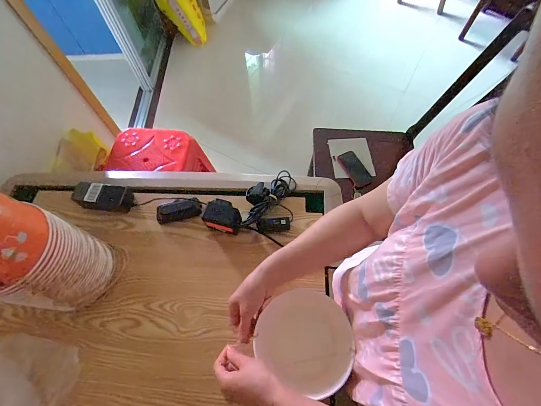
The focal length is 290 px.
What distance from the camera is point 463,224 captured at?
0.861ft

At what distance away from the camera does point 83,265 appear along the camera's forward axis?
21.71 inches

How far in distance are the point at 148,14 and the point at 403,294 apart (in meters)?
2.474

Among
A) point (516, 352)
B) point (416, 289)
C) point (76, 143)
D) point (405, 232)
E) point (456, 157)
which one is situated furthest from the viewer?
point (76, 143)

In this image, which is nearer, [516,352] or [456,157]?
[516,352]

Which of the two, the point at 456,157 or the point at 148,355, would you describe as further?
the point at 148,355

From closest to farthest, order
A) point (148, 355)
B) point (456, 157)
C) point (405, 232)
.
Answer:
point (456, 157) < point (405, 232) < point (148, 355)

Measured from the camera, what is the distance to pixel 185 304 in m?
0.620

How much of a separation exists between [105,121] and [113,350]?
1.120 meters

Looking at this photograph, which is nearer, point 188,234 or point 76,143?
point 188,234

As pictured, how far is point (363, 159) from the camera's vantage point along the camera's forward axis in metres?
1.162

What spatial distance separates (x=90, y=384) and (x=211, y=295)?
277mm

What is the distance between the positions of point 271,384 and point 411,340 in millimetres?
209

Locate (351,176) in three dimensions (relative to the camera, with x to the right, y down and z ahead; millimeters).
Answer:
(322, -104, 1139)

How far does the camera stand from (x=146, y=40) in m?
2.216

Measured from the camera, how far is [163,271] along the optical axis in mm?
665

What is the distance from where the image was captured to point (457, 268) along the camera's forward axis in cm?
26.1

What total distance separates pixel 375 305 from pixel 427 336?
8.3 cm

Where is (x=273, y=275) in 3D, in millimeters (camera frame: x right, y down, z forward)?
(5, 120, 476)

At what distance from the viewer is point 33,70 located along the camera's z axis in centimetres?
109.0

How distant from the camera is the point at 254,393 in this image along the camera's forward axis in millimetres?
401

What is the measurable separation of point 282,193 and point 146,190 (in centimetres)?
35.9

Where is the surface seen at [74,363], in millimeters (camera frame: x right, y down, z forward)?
(-393, 322, 575)
